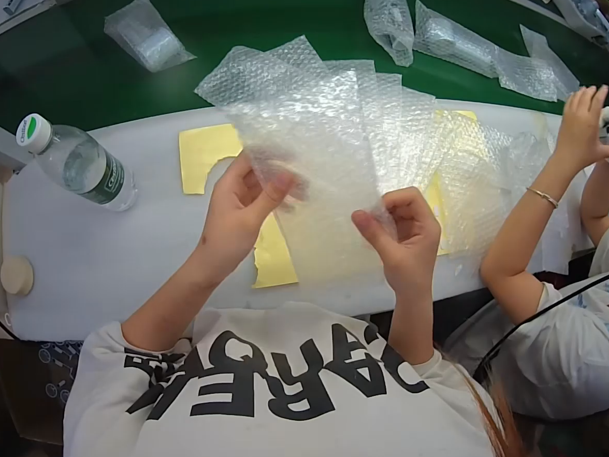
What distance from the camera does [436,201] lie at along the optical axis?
1.516ft

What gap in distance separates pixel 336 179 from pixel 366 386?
17.3 cm

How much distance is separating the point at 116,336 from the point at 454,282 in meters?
0.470

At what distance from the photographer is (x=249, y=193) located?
0.298 m

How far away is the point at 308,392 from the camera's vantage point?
0.225 m

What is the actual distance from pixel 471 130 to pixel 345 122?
0.384 metres

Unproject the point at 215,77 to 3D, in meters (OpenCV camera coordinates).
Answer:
(-0.137, -0.238, 0.448)

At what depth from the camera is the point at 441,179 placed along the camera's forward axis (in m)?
0.451

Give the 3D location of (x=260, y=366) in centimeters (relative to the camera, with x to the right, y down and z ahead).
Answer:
(-3.7, 11.8, 25.1)

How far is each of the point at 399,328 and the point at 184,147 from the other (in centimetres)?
37.1

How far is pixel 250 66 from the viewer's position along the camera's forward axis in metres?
0.446

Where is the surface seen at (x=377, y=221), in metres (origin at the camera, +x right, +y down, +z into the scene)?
(0.064, -0.006, 0.273)

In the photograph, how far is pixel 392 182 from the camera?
0.405 m

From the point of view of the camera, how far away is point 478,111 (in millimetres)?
504

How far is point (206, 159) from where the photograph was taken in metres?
0.435

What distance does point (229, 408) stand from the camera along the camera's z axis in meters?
0.204
